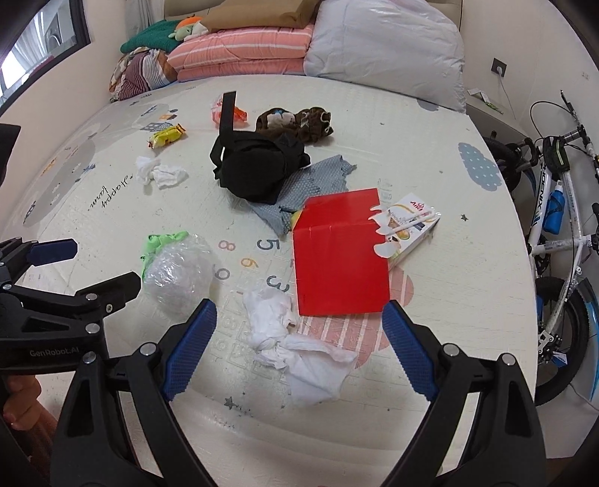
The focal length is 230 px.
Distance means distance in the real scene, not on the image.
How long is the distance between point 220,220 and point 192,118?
1.159ft

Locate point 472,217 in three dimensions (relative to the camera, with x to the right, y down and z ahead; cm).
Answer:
(26.2, -3.6, 27.5)

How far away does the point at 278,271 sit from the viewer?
24.3cm

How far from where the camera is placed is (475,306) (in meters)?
0.204

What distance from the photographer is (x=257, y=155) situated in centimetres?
23.3

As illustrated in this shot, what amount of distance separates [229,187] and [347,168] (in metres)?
0.172

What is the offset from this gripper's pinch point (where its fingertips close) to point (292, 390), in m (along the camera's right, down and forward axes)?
(-0.007, 0.090, 0.037)

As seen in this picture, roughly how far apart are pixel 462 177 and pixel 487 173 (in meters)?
0.091

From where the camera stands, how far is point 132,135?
0.439 meters

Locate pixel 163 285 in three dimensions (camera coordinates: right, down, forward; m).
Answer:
(-0.122, 0.040, 0.178)

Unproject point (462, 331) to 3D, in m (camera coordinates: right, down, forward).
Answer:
(0.178, 0.098, 0.191)

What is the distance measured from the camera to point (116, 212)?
0.972 ft

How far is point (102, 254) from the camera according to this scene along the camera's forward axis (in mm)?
250

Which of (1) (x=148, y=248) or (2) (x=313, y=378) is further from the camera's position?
(1) (x=148, y=248)

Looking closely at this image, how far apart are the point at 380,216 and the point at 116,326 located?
317 millimetres

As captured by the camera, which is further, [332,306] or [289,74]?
[289,74]

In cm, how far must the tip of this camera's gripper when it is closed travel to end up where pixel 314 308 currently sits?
8.7

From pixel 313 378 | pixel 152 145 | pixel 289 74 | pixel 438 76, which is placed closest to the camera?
pixel 313 378

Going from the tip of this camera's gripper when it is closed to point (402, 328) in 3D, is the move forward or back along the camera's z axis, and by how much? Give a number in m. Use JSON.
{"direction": "back", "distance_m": 0.032}

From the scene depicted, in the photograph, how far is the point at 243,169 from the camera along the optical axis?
0.239 metres

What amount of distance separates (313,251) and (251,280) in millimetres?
75

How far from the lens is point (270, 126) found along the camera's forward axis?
1.164ft

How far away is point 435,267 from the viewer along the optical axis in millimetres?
237

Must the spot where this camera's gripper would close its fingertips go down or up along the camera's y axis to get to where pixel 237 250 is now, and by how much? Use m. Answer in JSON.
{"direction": "up", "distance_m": 0.026}

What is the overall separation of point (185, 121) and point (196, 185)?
10.26 inches

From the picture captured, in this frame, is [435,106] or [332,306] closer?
[332,306]

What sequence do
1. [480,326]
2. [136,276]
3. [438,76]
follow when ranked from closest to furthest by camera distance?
[136,276] → [480,326] → [438,76]
